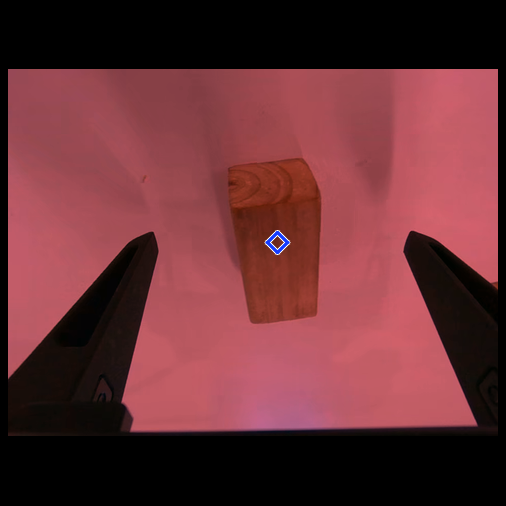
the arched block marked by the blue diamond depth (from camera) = 113 millimetres.
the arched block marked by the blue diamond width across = 29 millimetres.
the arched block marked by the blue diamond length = 64 millimetres.
